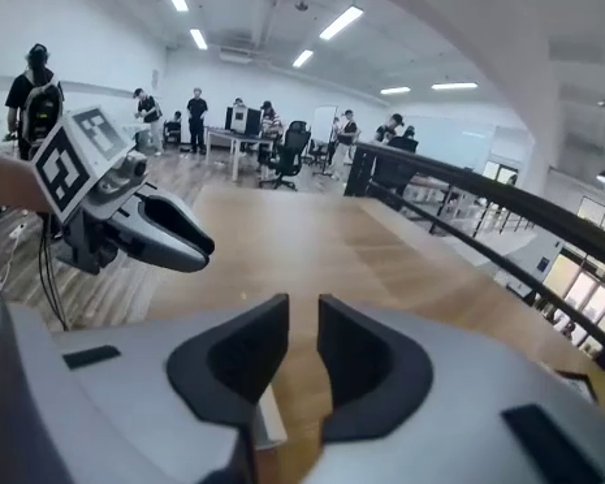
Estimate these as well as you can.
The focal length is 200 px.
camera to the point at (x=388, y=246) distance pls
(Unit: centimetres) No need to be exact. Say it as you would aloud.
fifty-six centimetres
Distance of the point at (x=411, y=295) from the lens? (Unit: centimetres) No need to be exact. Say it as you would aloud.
thirty-nine centimetres
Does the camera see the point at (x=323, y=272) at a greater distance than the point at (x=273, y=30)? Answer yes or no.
no
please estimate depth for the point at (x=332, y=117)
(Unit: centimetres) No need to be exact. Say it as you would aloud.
three hundred ninety-four centimetres
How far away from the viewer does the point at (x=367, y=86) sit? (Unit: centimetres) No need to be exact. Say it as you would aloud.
five hundred two centimetres
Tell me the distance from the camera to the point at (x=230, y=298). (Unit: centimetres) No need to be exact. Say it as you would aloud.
thirty-one centimetres
